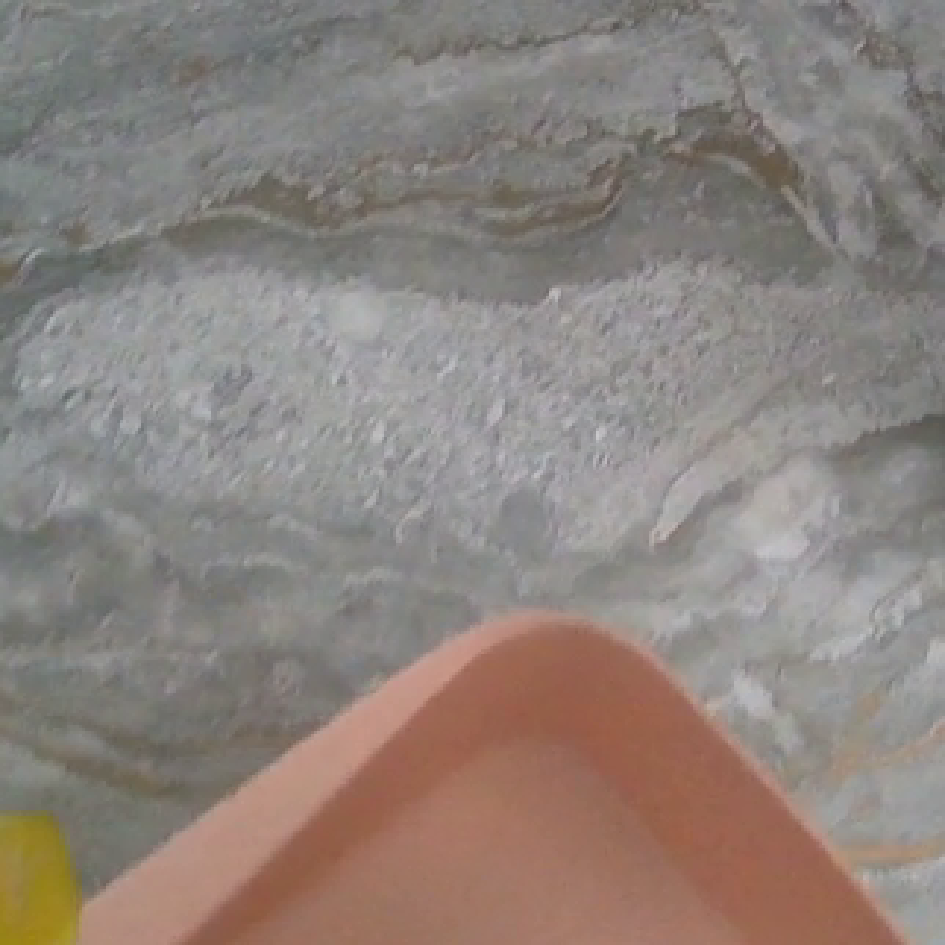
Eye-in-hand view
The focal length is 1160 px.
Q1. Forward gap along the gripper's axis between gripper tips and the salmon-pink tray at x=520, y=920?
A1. Only counting the approach direction, the salmon-pink tray at x=520, y=920 is forward of the fingertip plane by 62 millimetres.

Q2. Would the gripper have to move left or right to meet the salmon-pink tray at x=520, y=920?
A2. The side of the gripper that the salmon-pink tray at x=520, y=920 is on is the left.

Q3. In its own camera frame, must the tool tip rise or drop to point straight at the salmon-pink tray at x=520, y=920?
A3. Aiming the end effector at the salmon-pink tray at x=520, y=920 requires, in the camera image, a move down.

